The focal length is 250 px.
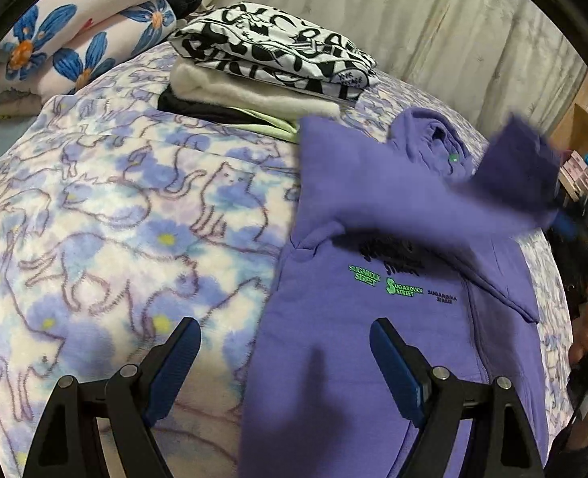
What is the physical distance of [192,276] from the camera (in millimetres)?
177

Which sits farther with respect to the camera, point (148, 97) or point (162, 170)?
point (148, 97)

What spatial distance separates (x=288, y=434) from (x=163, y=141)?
32.0 cm

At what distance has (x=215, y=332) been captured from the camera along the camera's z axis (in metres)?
0.159

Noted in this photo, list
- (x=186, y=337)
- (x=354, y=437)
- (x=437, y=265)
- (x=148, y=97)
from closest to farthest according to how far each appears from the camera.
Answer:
(x=186, y=337) → (x=354, y=437) → (x=437, y=265) → (x=148, y=97)

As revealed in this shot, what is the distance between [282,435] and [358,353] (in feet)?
0.272

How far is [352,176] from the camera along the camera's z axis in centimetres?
24.8

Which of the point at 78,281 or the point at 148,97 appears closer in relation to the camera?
the point at 78,281

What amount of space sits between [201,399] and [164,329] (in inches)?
2.11

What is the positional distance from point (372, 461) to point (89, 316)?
22.6 centimetres

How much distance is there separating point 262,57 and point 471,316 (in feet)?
1.373

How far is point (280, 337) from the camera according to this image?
160 mm

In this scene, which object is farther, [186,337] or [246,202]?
[246,202]

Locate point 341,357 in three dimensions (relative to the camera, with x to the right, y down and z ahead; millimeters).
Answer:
(35, 85, 162)

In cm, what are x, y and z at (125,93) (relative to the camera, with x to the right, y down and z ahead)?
(-29.0, -26.5, 30.5)

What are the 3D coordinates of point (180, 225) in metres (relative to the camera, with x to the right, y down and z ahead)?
(-0.097, -0.013, 0.197)

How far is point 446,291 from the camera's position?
9.49 inches

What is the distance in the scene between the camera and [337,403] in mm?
140

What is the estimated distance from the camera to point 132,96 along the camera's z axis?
302mm

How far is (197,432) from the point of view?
10.9 cm

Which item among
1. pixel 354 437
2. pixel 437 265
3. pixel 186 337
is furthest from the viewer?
pixel 437 265

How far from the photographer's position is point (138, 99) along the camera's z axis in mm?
302

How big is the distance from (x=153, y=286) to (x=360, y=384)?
0.169 meters
